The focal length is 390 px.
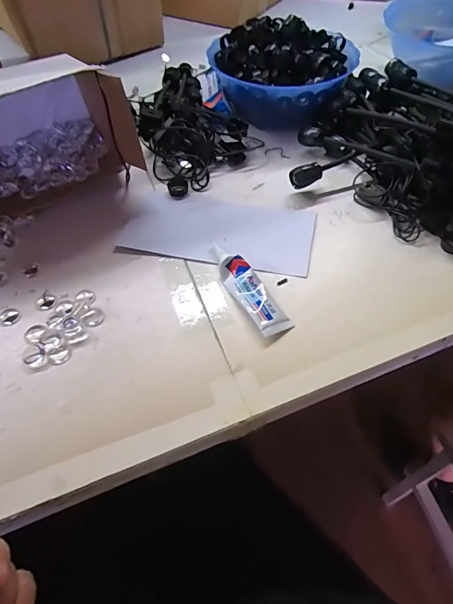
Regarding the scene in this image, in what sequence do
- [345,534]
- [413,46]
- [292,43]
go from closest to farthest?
[292,43] < [413,46] < [345,534]

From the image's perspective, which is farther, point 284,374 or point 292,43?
point 292,43

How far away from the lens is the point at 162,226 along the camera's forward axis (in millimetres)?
512

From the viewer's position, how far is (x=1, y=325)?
42.6cm

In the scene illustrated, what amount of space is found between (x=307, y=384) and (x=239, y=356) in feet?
0.23

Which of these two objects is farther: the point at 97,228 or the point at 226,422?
the point at 97,228

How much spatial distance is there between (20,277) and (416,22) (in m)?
0.86

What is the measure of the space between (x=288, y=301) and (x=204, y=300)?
0.303ft

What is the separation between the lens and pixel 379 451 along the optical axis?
3.286 ft

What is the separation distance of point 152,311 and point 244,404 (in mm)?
143

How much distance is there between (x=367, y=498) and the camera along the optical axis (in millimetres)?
981

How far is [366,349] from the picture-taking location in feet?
1.27

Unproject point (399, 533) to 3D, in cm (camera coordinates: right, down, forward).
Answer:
(41.9, 55.9, 93.3)

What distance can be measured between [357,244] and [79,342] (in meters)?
0.34

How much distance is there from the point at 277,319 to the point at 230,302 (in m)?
0.06

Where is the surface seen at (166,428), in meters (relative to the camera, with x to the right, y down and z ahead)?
(-0.052, 0.111, 0.349)

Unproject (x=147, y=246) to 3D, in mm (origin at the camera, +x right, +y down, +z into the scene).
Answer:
(-99, -70, 498)

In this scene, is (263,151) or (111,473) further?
(263,151)

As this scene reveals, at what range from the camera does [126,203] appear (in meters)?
0.55

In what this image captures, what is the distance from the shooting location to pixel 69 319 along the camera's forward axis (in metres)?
0.42

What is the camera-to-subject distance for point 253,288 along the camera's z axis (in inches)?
16.77

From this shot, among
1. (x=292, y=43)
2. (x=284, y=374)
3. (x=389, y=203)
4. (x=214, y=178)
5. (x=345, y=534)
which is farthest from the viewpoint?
(x=345, y=534)

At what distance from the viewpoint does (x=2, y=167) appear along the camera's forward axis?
0.57 meters
